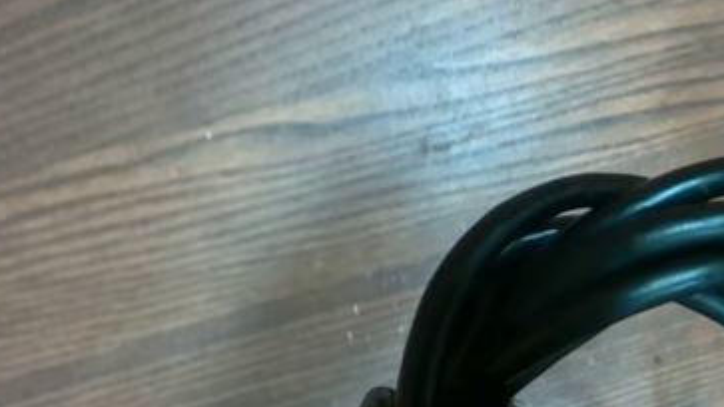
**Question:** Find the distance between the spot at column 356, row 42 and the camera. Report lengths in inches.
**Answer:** 10.2 inches

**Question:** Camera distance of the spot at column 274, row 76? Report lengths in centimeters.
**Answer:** 25.9 centimeters

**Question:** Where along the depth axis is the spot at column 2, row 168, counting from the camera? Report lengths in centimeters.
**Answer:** 26.3 centimeters

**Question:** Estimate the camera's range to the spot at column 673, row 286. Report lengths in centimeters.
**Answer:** 8.1 centimeters

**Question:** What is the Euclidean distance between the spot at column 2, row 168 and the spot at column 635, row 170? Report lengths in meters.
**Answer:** 0.246 meters

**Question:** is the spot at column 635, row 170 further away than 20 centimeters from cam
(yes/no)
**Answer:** yes

